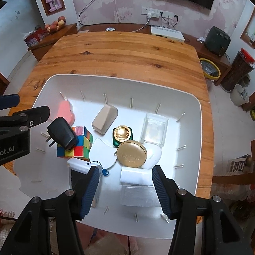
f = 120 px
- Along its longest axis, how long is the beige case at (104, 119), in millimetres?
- about 58 mm
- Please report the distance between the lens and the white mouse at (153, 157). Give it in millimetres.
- about 225 mm
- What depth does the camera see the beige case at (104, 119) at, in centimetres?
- about 22.2 cm
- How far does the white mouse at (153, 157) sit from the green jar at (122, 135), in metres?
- about 0.072 m
